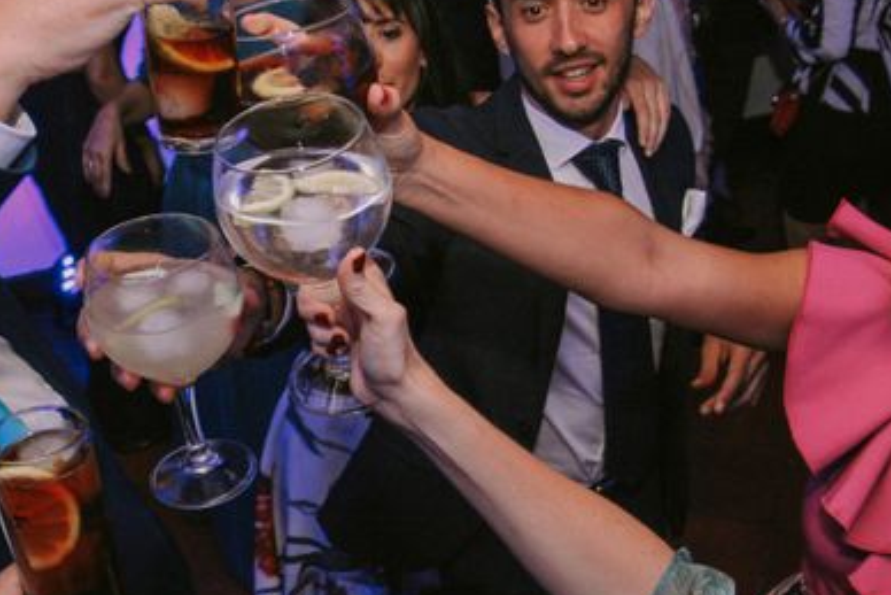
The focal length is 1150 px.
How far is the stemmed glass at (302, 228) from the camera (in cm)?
122.9
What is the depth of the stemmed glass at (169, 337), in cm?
149.3
